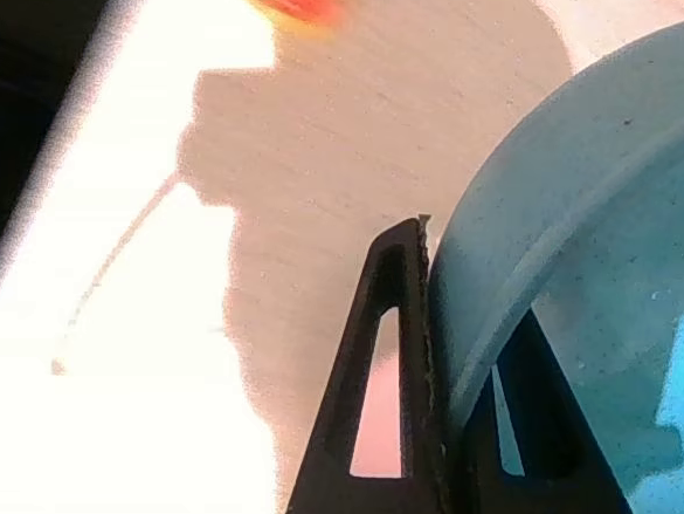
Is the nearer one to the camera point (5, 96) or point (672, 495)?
point (672, 495)

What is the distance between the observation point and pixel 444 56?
0.406 m

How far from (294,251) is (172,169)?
0.229 feet

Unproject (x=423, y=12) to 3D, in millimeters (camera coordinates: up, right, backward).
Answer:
(128, 43, -406)

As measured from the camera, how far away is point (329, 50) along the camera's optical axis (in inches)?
15.42

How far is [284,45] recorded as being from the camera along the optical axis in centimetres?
38.7

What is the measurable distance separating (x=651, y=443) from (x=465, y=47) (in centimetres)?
29.2

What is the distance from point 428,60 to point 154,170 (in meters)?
0.153

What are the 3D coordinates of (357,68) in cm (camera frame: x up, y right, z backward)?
(9.6, 0.8, -39.5)

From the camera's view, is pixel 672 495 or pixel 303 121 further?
pixel 303 121

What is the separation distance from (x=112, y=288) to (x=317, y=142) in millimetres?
122

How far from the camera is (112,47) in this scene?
0.365 meters

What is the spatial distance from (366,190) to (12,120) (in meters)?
0.169

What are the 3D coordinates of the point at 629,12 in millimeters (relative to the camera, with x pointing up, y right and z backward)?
(138, 163, -434)

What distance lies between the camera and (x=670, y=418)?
158 mm

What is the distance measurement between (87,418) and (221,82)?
171 millimetres

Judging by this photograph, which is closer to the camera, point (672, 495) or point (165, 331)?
point (672, 495)

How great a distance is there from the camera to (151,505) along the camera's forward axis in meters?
0.349

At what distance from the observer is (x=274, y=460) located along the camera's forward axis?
36.4 centimetres

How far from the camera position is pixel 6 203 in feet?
1.135

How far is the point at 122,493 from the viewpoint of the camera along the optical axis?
0.347 metres
